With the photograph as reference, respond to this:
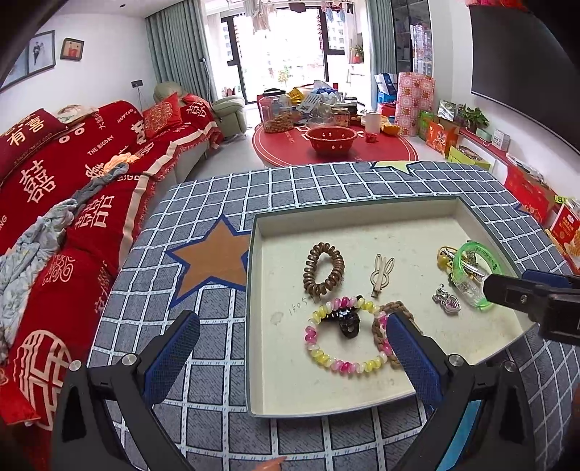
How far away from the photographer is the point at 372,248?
9.61 inches

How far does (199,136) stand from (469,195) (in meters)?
1.844

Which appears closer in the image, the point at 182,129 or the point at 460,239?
the point at 460,239

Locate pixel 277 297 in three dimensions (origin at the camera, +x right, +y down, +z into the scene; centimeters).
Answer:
(-1.4, 4.9, 21.4)

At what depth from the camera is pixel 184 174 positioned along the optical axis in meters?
1.428

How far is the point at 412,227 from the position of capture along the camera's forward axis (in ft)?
0.862

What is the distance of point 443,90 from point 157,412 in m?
3.050

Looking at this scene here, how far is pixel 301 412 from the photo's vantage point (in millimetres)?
136

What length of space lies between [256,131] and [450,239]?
1.098 metres

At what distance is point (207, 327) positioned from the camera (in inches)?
7.86

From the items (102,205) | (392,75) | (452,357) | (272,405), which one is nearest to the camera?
(452,357)

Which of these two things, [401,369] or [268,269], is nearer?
[401,369]

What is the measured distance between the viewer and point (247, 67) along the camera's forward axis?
329.6cm

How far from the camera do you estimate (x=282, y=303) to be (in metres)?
0.210

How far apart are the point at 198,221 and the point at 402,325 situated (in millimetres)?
317

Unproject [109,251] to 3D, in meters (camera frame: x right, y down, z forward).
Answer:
(-0.693, 0.013, 0.638)

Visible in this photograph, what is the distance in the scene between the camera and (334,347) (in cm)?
17.2

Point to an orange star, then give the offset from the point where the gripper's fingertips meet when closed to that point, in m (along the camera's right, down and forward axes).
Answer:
(214, 257), offset (-0.097, -0.023, 0.135)
